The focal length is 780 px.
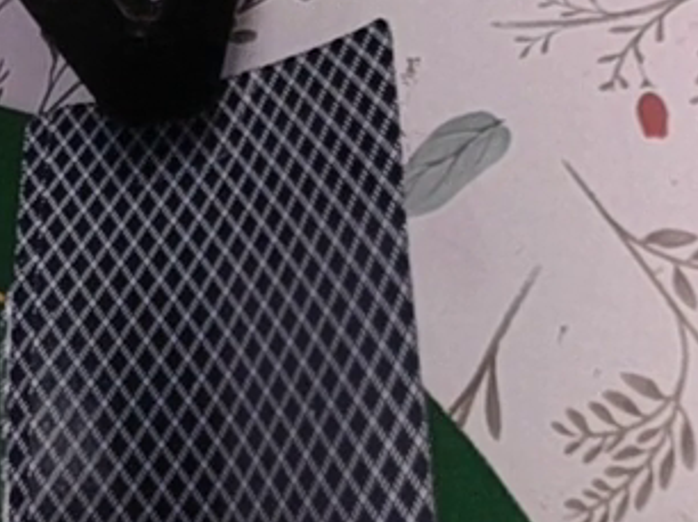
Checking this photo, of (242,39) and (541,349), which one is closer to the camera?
(541,349)

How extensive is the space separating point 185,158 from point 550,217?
6.2 centimetres

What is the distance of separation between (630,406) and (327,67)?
0.078 m

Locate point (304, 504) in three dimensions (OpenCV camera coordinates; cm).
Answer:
(-0.6, 3.6, 11.1)

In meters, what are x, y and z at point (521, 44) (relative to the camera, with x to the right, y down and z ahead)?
(0.030, -0.038, 0.131)

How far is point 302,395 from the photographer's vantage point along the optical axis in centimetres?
11.6

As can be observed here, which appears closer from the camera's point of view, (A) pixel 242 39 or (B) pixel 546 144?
(B) pixel 546 144

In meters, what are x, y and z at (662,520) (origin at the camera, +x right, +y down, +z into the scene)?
(0.047, 0.038, 0.105)

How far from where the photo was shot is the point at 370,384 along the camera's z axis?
0.115 meters

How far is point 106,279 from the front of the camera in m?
0.125

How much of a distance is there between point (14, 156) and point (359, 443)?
96 millimetres

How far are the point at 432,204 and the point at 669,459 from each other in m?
0.056

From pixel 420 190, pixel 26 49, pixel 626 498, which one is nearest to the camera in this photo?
pixel 626 498

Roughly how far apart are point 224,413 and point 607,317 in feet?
0.200

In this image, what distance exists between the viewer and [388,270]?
4.76 inches

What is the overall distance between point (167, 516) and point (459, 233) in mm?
65

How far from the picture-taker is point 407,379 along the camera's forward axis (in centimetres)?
11.6

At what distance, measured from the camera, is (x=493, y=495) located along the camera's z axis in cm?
11.2

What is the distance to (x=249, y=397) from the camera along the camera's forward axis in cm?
11.8

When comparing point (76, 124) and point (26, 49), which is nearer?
point (76, 124)

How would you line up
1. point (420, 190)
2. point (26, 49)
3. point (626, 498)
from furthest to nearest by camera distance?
point (26, 49) > point (420, 190) > point (626, 498)

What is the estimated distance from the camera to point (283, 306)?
0.392ft

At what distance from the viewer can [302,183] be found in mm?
125
